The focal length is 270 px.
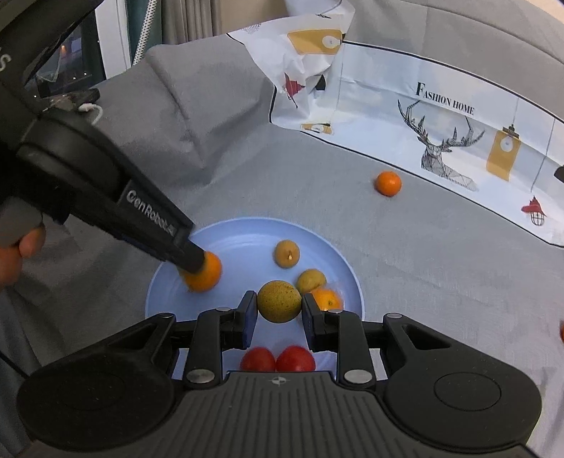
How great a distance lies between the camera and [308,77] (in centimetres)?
48.1

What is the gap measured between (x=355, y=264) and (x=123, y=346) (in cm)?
25.4

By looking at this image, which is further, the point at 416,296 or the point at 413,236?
the point at 413,236

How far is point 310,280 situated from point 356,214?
135mm

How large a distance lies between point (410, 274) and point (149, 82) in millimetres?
382

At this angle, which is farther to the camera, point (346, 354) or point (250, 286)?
point (250, 286)

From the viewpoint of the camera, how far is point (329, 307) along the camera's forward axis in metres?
0.21

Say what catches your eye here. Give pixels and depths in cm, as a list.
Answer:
- white printed sheet (418, 114): 45.6 cm
- phone (73, 98): 20.4 cm

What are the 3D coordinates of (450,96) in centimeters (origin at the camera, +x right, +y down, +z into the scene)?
(32.6, -26.0, 39.9)

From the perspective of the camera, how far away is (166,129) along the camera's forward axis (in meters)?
0.28

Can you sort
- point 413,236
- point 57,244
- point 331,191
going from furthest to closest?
point 331,191
point 413,236
point 57,244

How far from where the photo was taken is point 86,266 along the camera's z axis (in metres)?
0.22

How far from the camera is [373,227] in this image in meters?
0.32

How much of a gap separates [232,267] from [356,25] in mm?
516

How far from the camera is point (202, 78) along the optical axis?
30.1 centimetres

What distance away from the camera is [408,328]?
8.0cm

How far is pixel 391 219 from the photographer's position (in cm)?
33.3

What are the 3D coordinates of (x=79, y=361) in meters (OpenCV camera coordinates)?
(-0.055, 0.035, 0.050)
